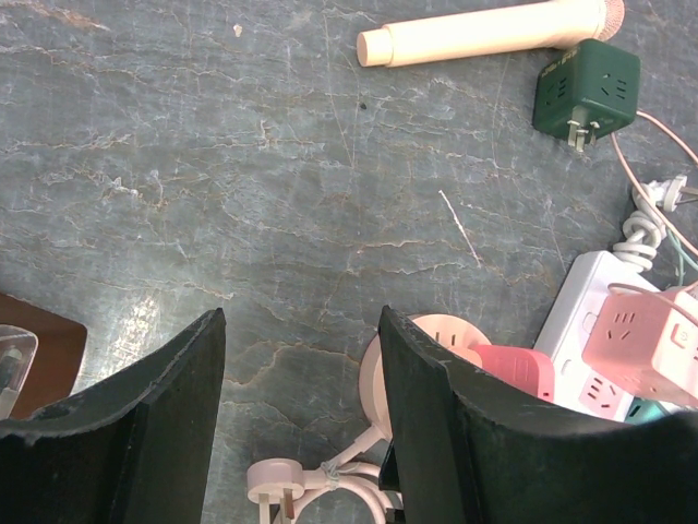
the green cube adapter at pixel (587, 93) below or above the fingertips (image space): above
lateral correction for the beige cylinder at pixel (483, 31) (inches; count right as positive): +5.6
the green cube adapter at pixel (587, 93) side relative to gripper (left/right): right
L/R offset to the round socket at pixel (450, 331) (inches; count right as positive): +4.0
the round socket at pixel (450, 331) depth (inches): 13.2
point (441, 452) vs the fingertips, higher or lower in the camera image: lower
